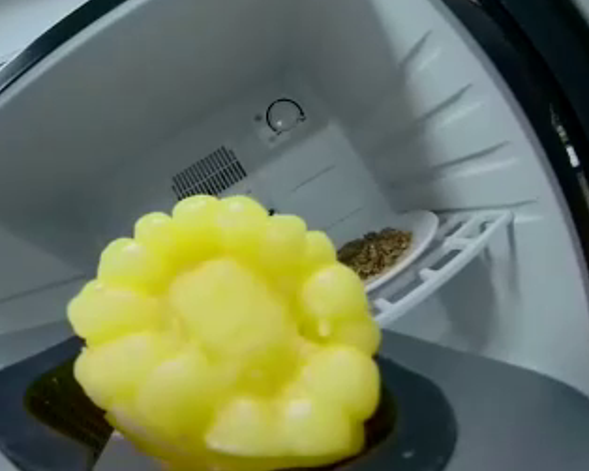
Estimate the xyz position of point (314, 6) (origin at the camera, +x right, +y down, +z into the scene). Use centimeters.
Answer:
(2.9, -19.3, 20.2)

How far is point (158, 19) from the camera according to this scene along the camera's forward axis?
0.130 m

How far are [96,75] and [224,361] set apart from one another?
0.625 ft

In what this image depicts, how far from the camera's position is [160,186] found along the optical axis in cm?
31.4

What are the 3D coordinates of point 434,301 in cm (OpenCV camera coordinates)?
(17.0, 8.2, 35.3)

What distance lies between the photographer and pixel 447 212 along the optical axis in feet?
0.808

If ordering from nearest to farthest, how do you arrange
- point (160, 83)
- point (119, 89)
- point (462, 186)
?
1. point (119, 89)
2. point (160, 83)
3. point (462, 186)

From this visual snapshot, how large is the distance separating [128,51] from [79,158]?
131 mm

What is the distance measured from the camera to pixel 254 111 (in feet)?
1.052

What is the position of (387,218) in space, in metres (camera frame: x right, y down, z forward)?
(0.109, -0.018, 0.342)

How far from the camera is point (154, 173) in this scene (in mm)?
311

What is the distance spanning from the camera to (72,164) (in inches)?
8.18

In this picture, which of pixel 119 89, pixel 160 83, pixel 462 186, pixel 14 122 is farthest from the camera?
pixel 462 186

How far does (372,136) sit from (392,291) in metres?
0.165

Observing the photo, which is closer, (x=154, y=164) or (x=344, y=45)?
(x=344, y=45)

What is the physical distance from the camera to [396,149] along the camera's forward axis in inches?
10.49

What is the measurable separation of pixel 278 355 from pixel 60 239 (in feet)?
0.978

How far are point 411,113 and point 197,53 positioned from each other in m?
0.180

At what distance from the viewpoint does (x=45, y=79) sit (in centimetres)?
11.1

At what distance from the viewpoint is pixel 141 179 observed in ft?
1.011

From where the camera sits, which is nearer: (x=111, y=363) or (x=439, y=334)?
(x=111, y=363)

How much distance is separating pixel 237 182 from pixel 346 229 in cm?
13.8

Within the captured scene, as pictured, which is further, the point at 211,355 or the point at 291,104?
the point at 291,104
